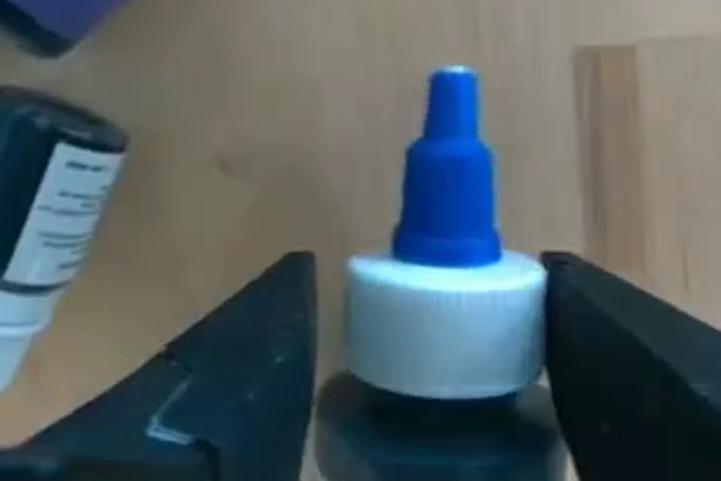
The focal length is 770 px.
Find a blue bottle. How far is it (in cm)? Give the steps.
Pixel: (439, 446)
Edges: (347, 330), (543, 330)
Apparent size = 543 - 347 = 196 px
Real size: about 2.4 cm
Depth = focal length * real size / apparent size = 770 * 2.4 / 196 = 9.4 cm
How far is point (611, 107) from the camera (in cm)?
12.2
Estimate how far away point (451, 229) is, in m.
0.094
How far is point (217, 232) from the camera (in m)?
0.117
